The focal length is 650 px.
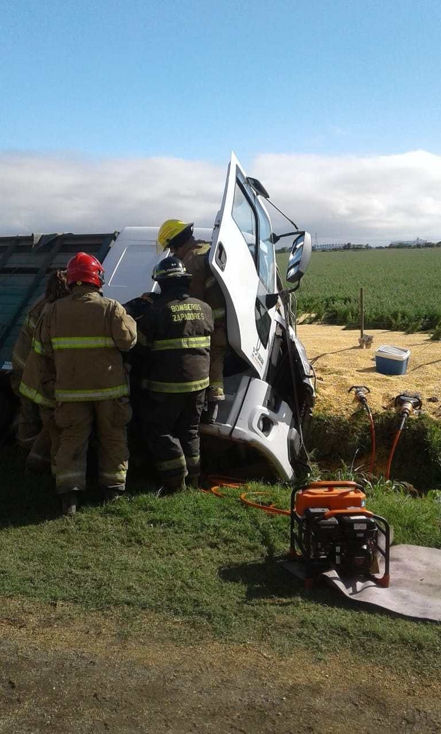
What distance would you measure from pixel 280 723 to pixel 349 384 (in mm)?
6038

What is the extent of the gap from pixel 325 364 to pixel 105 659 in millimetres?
7548

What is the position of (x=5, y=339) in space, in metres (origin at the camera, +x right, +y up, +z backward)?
(-2.37, 0.31, -7.12)

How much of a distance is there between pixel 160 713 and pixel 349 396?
5597 mm

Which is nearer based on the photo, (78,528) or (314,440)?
(78,528)

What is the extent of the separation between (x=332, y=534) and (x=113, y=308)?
2.49m

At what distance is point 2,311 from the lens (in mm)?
7434

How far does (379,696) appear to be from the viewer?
309 centimetres

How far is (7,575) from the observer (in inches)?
169

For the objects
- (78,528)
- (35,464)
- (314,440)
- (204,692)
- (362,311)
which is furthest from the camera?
(362,311)

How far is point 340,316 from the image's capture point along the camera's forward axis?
66.7 ft

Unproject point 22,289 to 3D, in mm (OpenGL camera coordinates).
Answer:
(-2309, 906, -7539)

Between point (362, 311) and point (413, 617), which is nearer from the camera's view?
point (413, 617)

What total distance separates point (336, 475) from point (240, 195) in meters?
3.03

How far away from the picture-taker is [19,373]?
6.20 meters

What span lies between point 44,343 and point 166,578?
7.64 feet

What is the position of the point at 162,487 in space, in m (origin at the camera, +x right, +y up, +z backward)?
(-0.51, -1.07, -5.75)

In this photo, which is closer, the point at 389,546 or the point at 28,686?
the point at 28,686

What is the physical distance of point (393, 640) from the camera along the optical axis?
11.7ft

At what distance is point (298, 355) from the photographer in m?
6.68

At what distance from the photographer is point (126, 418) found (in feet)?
17.8

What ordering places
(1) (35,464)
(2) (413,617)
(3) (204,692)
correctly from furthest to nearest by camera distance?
(1) (35,464) → (2) (413,617) → (3) (204,692)

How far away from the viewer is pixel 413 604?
3969 millimetres
